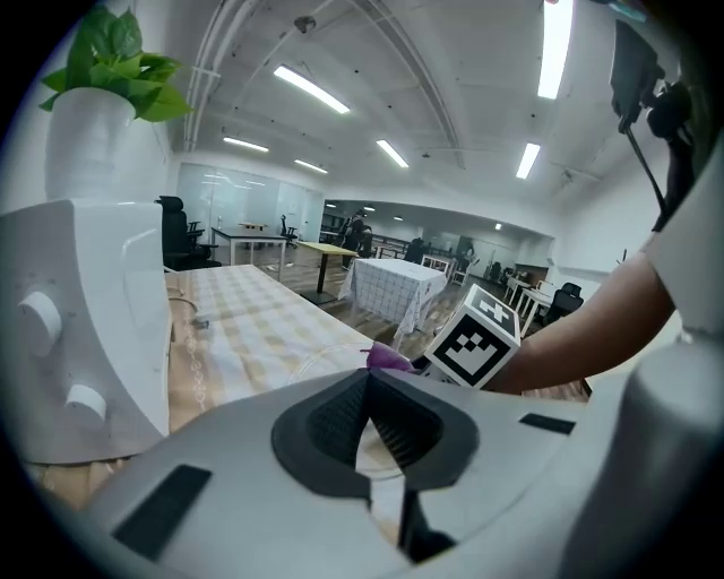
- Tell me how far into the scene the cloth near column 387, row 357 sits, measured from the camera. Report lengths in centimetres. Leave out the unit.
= 23.3
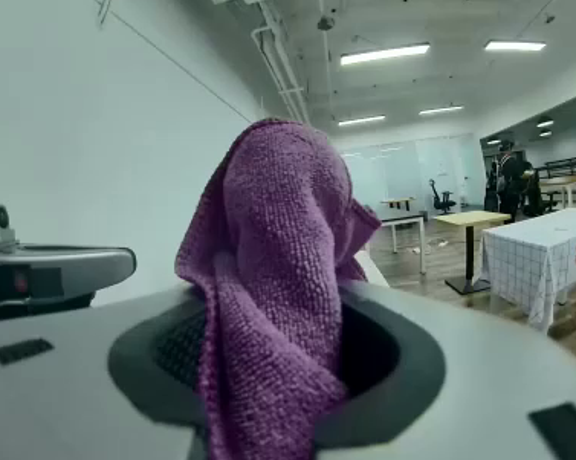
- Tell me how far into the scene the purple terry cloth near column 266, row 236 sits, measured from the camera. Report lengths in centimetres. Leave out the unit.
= 7.1
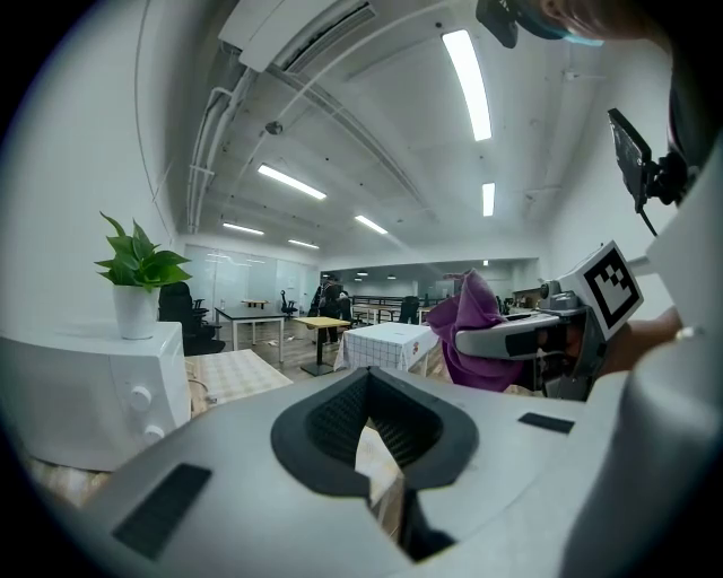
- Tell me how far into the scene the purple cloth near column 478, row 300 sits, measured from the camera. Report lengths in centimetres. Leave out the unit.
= 15.4
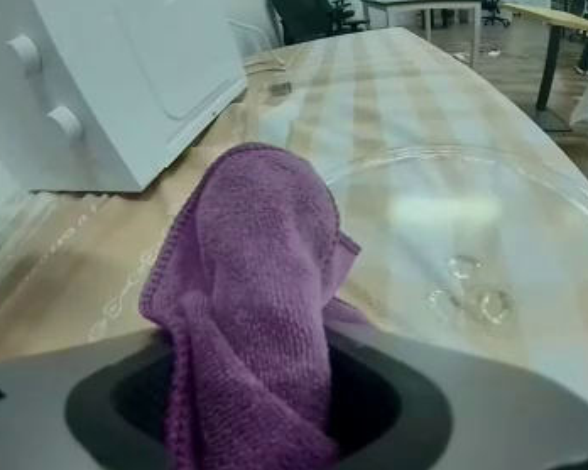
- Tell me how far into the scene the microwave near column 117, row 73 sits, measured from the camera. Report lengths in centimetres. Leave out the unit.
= 17.0
